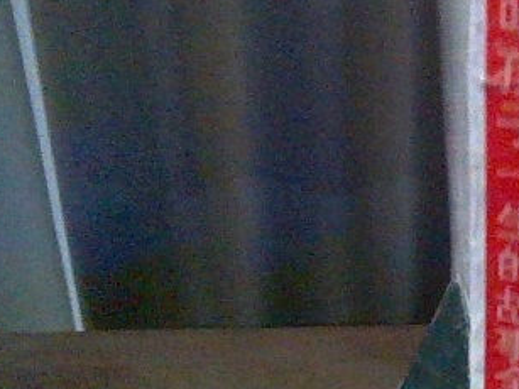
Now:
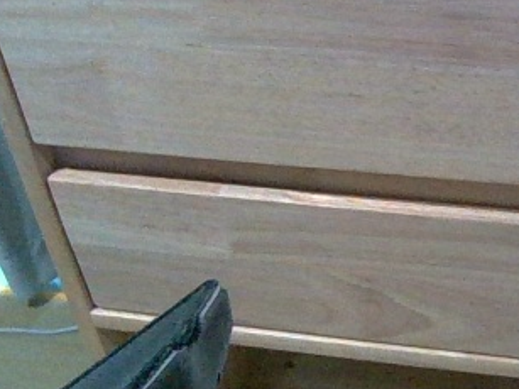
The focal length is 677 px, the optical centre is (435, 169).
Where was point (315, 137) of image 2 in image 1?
out of view
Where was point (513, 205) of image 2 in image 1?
out of view
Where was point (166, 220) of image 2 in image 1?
out of view
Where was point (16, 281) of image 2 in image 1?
out of view
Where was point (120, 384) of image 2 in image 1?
on the gripper
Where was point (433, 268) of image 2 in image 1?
out of view
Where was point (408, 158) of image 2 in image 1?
out of view
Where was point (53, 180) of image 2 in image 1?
out of view
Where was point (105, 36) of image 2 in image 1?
out of view
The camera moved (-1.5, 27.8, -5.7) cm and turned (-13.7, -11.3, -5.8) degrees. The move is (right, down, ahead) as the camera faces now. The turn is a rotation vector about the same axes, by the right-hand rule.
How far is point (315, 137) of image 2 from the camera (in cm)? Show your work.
In image 1: out of view, so can't triangulate
Estimated depth ≈ 43.7 cm
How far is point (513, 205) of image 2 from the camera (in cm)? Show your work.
In image 1: out of view, so can't triangulate
Estimated depth ≈ 45.5 cm
